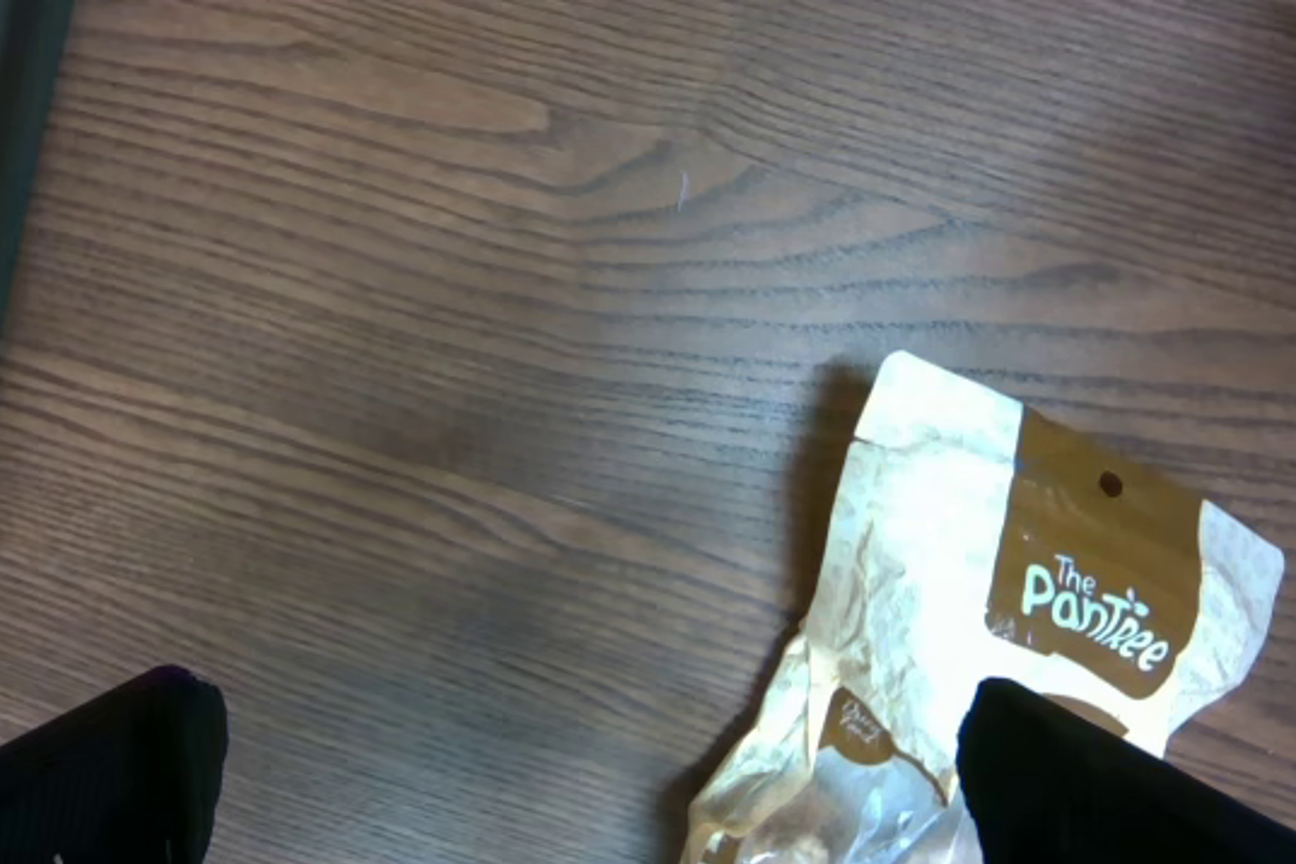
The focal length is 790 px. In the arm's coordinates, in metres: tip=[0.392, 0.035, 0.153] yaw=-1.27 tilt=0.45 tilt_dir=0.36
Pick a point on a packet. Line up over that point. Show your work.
Packet: pixel (1026, 565)
Going straight down, the gripper lands at: (594, 538)
Error right in the image: about 0.114 m
Error up in the image: about 0.000 m
Image right, in the arm's axes = (cos(yaw), sin(yaw)) = (cos(-1.27), sin(-1.27)) = (0.296, -0.955)
Image up, in the arm's axes = (-sin(yaw), cos(yaw)) = (0.955, 0.296)
Move = error right * image right + error up * image up = 0.114 * (0.296, -0.955) + 0.000 * (0.955, 0.296) = (0.034, -0.109) m
Target = tip + move = (0.392, 0.035) + (0.034, -0.109) = (0.426, -0.074) m
Distance to move = sqrt(0.034^2 + (-0.109)^2) = 0.114 m
Lined up before the move (within 0.02 m)? 0.114 >= 0.02, so no
